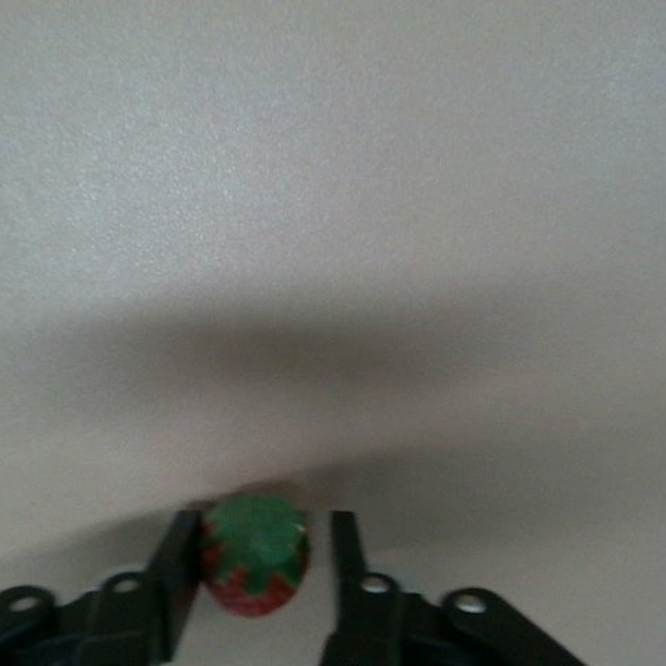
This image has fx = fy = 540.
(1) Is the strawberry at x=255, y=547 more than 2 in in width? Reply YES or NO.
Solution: NO.
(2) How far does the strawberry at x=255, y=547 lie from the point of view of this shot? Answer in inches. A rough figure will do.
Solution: Approximately 5 in.
